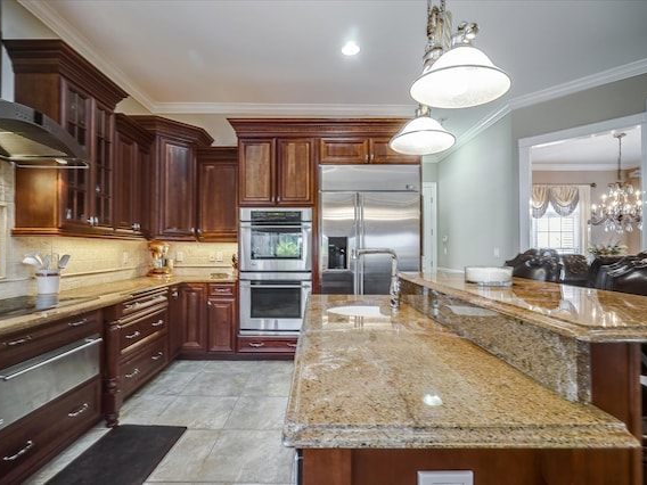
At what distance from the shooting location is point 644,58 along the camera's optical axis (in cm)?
324

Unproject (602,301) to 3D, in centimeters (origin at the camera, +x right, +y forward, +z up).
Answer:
(88, 107, -18)

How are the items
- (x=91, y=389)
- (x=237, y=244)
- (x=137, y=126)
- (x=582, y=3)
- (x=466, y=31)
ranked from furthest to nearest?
1. (x=237, y=244)
2. (x=137, y=126)
3. (x=582, y=3)
4. (x=91, y=389)
5. (x=466, y=31)

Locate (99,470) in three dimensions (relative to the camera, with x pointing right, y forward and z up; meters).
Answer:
(-1.23, 1.78, -1.25)

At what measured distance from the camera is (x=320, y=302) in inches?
79.3

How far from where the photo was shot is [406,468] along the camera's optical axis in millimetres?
738

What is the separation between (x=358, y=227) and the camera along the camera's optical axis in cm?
355

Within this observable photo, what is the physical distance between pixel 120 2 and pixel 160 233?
6.59 ft

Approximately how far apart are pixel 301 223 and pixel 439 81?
2.26 metres

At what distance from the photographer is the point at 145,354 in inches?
106

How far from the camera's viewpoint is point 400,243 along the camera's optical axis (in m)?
3.57

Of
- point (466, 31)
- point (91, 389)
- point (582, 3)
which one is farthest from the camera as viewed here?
point (582, 3)

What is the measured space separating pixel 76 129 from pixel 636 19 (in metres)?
4.39

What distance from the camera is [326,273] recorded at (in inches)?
139

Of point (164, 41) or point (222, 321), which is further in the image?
point (222, 321)

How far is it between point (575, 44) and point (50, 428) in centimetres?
478

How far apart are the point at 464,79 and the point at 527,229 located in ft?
10.3

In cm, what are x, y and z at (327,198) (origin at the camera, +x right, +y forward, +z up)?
(4, 357, 47)

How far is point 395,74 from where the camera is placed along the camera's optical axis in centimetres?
344

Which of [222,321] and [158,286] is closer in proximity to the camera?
[158,286]

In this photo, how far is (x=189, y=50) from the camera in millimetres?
2968

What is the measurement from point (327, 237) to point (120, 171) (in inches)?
81.1
